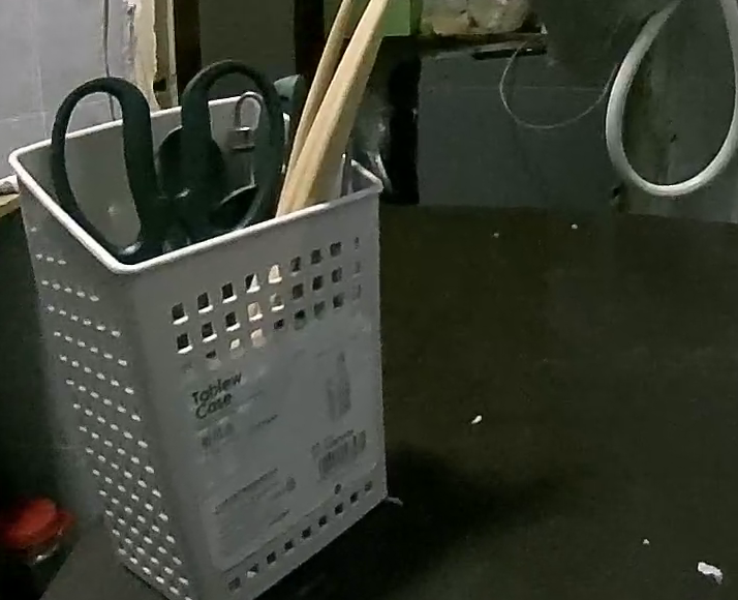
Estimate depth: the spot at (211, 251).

about 0.24 m

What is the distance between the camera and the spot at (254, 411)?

about 0.26 m

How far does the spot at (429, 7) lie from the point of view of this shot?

about 2.17 m

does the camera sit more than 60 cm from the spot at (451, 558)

no

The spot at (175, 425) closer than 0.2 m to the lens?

no

